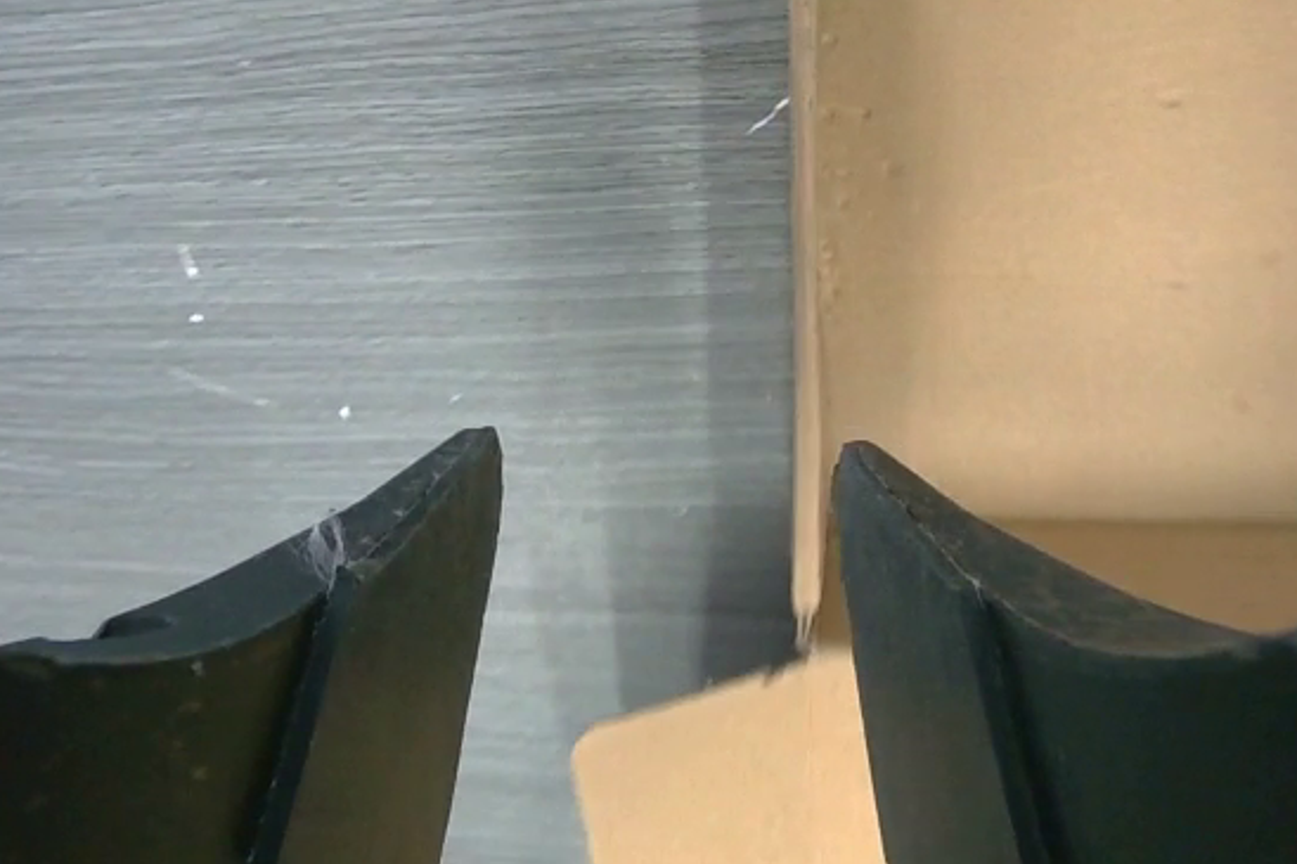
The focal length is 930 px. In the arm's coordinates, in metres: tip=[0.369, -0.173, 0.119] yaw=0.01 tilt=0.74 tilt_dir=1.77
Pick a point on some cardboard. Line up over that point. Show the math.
Cardboard: at (1108, 3)
Spot straight below the gripper: (728, 338)
Offset right in the picture ~ 0.093 m
Offset up in the picture ~ 0.088 m
Picture right, in the arm's axes = (cos(yaw), sin(yaw)) = (cos(0.01), sin(0.01)) = (1.000, 0.010)
Picture up, in the arm's axes = (-sin(yaw), cos(yaw)) = (-0.010, 1.000)
Move = offset right * picture right + offset up * picture up = 0.093 * (1.000, 0.010) + 0.088 * (-0.010, 1.000) = (0.092, 0.089) m
Goal = tip + move = (0.369, -0.173) + (0.092, 0.089) = (0.461, -0.084) m
Distance to move = sqrt(0.092**2 + 0.089**2) = 0.128 m
Lined up already (within 0.02 m)? 0.128 >= 0.02, so no
